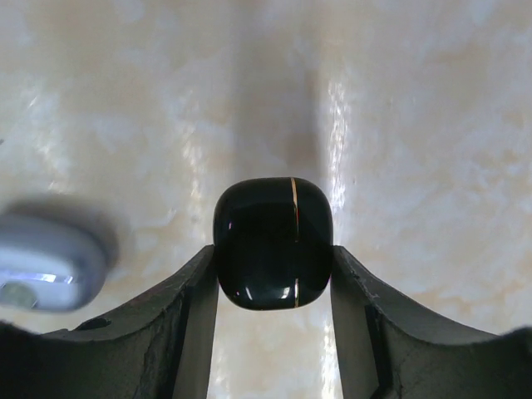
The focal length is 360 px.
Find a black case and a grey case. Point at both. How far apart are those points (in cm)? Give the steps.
Black case: at (272, 243), depth ≈ 13.0 cm
Grey case: at (32, 262), depth ≈ 16.0 cm
Difference in the image plane ≈ 11.0 cm
Depth difference = 16.0 - 13.0 = 3.0 cm
Straight-line distance = √(difference in the image plane² + depth difference²) = √(11.0² + 3.0²) = 11.4 cm
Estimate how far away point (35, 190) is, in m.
0.175
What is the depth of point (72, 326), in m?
0.208
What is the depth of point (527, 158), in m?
0.178
